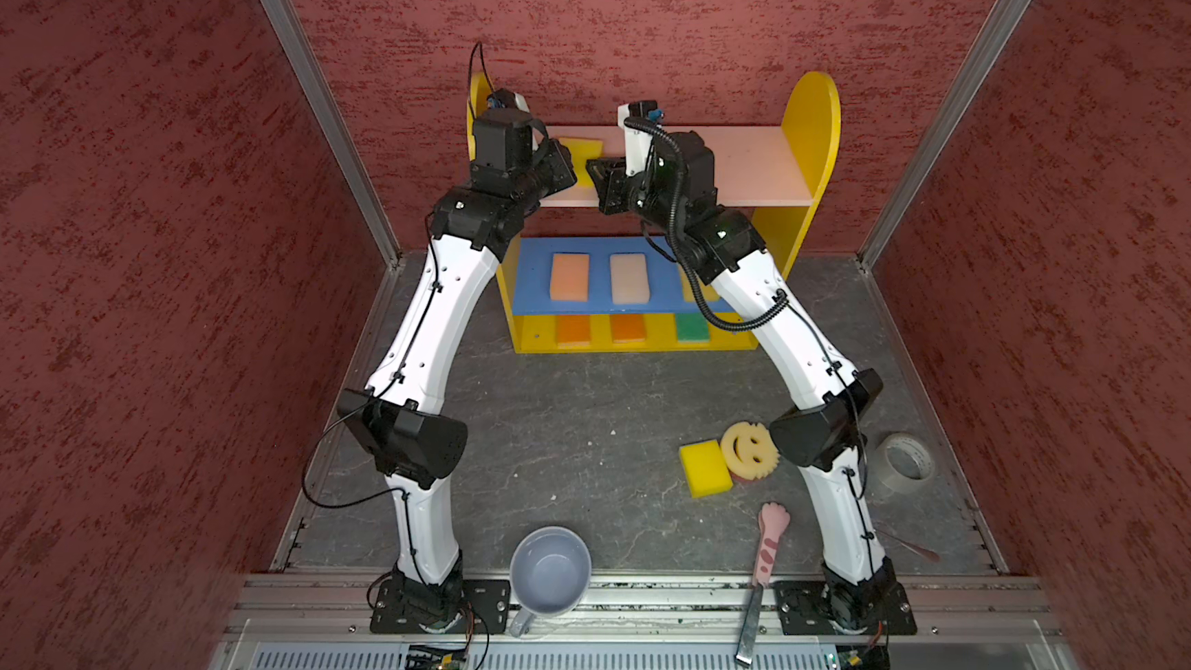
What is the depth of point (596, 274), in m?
0.982
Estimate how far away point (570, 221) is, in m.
1.202
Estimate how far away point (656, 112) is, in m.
0.626
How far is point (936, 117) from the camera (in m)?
0.980
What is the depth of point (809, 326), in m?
0.550
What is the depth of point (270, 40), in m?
0.844
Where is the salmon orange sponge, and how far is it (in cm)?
(571, 273), 97.2 cm
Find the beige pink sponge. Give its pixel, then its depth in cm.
(630, 283), 97.5 cm
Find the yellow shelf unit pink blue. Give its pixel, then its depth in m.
(562, 293), 0.947 m
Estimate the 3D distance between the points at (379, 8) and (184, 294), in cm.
54.4
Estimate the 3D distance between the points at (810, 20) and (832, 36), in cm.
5.3
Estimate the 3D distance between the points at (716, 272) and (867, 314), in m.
0.742
